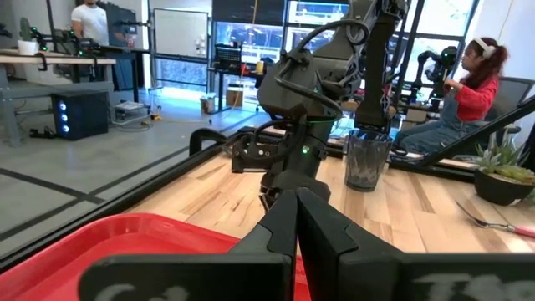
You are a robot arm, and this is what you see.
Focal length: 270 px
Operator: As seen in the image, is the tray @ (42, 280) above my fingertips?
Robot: no
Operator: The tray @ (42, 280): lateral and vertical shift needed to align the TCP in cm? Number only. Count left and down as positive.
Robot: (24.3, 16.0)
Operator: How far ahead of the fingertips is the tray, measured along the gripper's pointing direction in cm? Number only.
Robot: 11.6
